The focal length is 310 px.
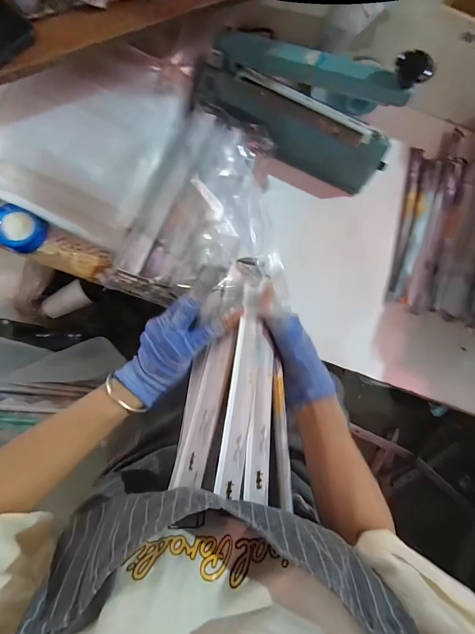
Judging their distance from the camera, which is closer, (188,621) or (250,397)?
(188,621)

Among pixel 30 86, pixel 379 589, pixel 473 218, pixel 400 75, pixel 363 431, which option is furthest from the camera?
pixel 363 431

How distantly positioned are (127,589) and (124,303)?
0.561 meters

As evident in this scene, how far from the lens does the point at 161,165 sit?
1.467 feet

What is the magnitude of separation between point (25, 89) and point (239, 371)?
50.4 centimetres

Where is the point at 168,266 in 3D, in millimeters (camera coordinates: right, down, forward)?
(-95, -70, 434)

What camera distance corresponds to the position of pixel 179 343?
1.048 ft

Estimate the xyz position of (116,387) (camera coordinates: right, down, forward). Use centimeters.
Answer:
(-13.1, 7.6, 34.0)

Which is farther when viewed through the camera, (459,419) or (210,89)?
(459,419)

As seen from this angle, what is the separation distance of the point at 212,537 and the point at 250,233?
387mm

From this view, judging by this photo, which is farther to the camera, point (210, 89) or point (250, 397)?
point (210, 89)

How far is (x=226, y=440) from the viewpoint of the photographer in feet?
0.963

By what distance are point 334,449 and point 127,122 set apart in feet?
1.636

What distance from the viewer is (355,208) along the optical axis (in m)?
0.535

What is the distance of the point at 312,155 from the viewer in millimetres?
522

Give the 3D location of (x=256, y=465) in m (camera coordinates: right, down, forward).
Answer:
(0.018, 0.143, 0.302)

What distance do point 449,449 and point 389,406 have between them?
306mm

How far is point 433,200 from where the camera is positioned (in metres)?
0.543

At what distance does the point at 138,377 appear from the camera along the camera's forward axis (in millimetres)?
348

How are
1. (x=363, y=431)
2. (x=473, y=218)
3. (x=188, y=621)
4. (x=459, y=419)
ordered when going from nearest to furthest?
(x=188, y=621) → (x=473, y=218) → (x=363, y=431) → (x=459, y=419)

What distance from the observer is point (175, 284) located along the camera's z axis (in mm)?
434

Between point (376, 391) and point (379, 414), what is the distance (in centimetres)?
7.9

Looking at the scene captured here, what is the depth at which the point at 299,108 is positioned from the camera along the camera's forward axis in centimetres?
49.1
